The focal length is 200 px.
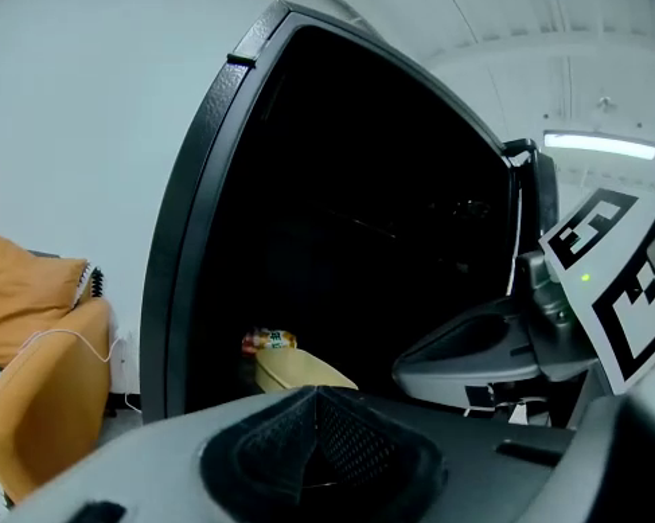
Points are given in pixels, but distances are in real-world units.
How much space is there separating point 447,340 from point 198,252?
0.618 ft

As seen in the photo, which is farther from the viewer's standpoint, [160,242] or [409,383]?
[409,383]

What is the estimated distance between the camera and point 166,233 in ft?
0.327

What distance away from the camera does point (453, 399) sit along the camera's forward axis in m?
0.093

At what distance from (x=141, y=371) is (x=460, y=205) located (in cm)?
39.6

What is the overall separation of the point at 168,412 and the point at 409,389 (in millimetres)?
171

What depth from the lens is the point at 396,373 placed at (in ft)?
0.440

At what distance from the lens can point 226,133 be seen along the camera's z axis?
4.34 inches

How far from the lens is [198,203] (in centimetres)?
10.6

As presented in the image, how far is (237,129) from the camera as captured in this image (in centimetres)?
11.2

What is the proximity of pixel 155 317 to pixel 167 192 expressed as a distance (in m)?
0.077

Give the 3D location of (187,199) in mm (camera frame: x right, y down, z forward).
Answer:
(-81, -39, 104)

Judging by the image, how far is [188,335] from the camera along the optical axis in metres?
0.103

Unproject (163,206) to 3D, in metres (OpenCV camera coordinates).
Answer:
(-0.096, -0.036, 0.099)

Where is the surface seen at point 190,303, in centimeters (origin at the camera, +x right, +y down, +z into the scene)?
(-8.2, 2.3, 10.4)

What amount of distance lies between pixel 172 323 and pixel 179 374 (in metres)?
0.036

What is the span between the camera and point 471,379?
0.288 ft

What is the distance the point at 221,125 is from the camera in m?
0.109

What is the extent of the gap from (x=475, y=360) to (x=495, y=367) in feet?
0.046
